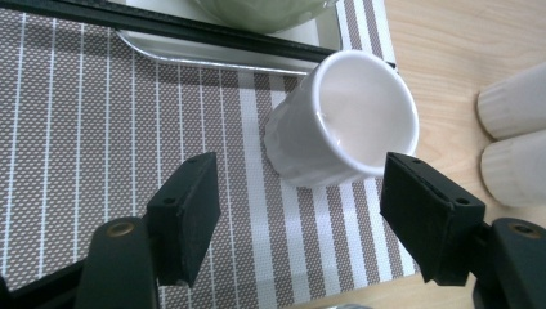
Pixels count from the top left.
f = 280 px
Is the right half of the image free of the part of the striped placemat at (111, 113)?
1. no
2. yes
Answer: 2
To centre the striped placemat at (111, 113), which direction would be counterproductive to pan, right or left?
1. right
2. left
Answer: 1
